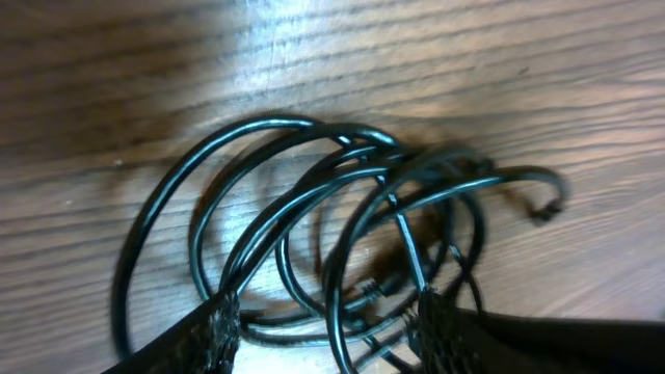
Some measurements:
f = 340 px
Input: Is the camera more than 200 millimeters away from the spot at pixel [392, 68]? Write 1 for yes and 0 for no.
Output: 0
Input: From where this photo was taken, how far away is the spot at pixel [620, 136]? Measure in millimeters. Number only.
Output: 193
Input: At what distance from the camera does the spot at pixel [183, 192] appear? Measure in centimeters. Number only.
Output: 11.4
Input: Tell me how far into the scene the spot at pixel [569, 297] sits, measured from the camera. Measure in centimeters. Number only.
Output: 25.8
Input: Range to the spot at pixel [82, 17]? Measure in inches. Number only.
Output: 3.4
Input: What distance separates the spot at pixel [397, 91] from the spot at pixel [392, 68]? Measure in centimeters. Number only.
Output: 0.9
